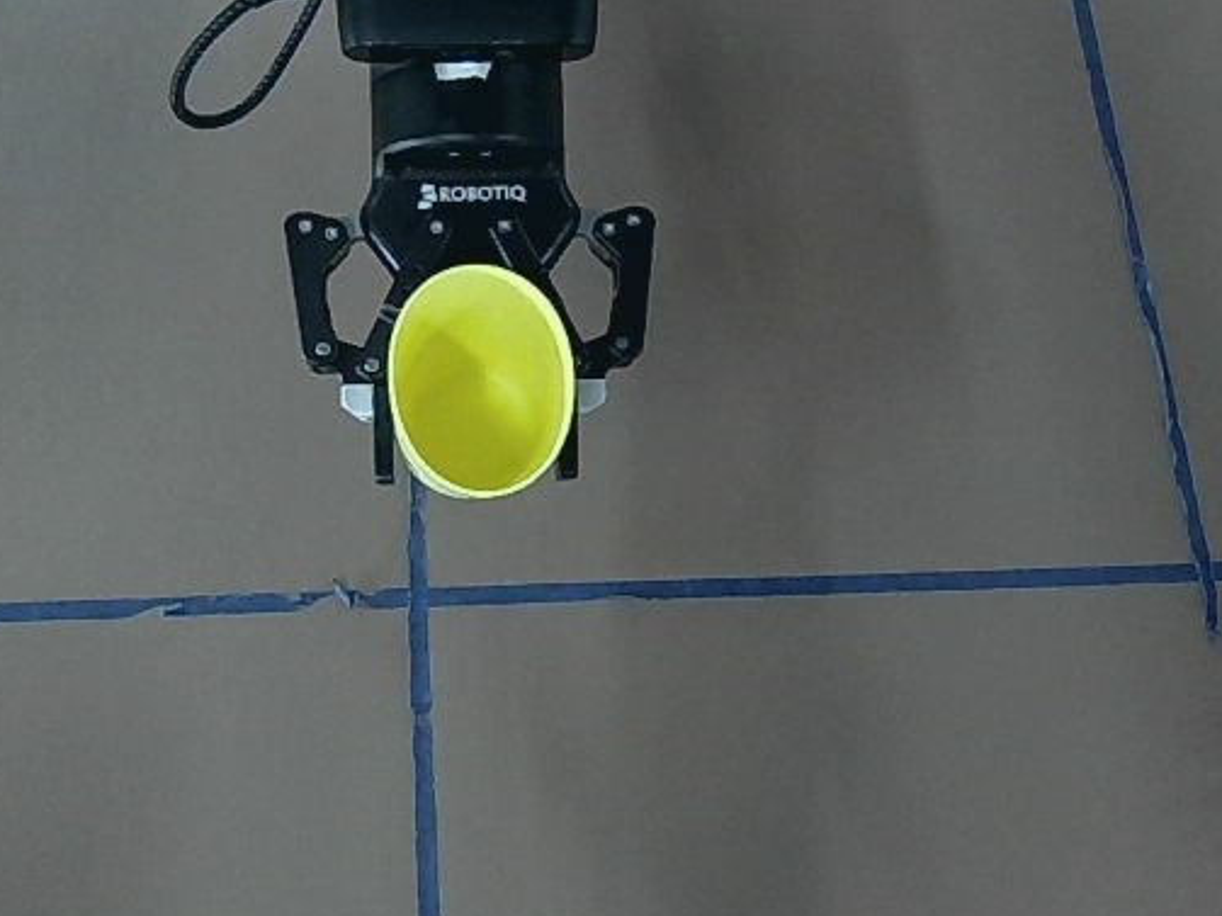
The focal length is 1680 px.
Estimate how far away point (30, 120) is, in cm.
93.6
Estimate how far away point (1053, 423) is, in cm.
88.7
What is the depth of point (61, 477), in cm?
84.9
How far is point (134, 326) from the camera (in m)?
0.886
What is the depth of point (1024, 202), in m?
0.949
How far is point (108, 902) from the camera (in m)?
0.772
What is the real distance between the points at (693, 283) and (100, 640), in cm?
36.3
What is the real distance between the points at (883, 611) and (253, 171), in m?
0.414
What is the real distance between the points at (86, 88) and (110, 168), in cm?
5.7
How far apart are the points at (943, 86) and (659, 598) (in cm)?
35.7
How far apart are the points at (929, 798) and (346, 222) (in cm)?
40.4
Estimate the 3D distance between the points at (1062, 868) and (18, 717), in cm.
50.1
